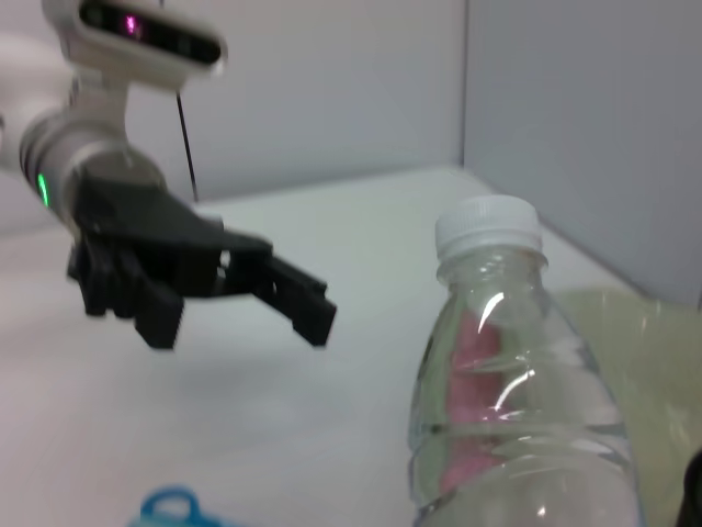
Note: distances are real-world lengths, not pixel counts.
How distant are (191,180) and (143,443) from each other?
0.437 meters

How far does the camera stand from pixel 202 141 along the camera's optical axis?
80.2 centimetres

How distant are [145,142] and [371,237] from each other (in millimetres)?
296

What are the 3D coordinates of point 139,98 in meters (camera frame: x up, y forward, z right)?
(0.190, 0.760, -0.248)

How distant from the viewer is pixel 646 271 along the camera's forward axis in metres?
0.591

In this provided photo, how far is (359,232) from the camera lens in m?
0.730

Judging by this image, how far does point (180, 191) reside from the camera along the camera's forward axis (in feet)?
2.715

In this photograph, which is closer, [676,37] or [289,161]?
[676,37]

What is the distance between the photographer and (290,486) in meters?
0.418

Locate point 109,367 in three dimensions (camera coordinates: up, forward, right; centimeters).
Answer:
(-8.1, 53.2, -19.8)

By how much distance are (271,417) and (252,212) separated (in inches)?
14.17

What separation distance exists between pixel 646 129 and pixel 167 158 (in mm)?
530

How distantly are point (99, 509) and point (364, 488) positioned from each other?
0.530ft

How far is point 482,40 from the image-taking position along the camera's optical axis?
78.0 centimetres

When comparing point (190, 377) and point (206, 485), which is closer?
point (206, 485)

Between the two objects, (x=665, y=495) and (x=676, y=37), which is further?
(x=676, y=37)

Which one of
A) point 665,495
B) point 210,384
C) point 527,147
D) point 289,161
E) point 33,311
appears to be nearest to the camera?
point 665,495

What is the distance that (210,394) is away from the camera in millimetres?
498

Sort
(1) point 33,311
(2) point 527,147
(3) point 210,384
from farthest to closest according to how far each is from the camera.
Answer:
(2) point 527,147 → (1) point 33,311 → (3) point 210,384

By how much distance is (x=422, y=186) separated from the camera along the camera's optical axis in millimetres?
836

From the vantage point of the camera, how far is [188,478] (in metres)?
0.427

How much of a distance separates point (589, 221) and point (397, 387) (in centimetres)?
28.4

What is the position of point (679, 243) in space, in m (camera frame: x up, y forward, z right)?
(0.018, 0.547, 0.262)
